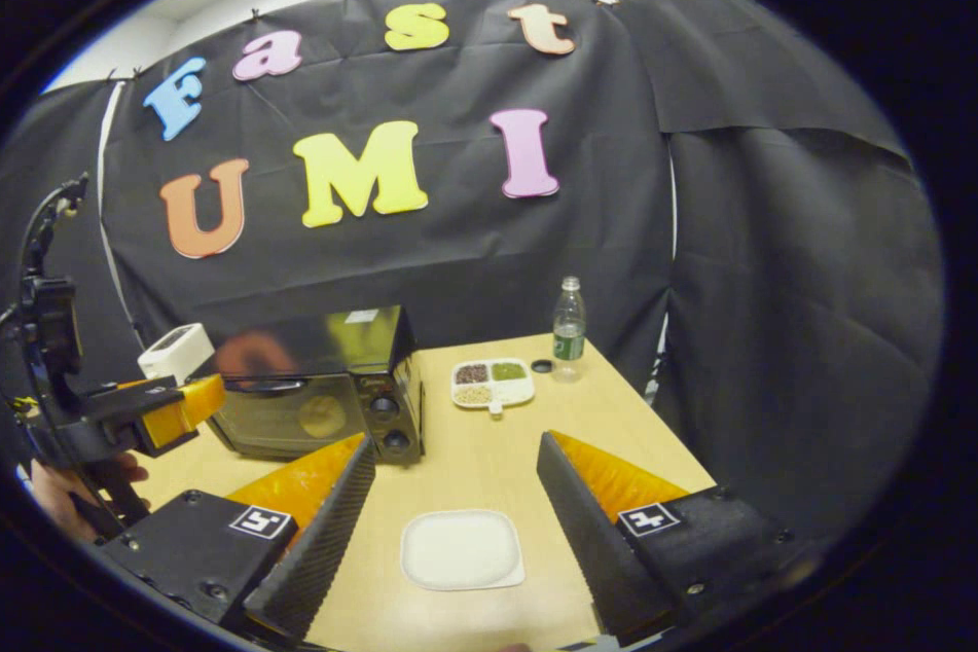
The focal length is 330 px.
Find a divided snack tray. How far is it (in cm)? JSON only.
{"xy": [493, 386], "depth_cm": 57.8}
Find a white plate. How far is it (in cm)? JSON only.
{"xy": [461, 555], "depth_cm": 27.5}
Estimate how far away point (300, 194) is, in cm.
78.9
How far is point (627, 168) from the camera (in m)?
0.779
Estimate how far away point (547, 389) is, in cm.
56.7
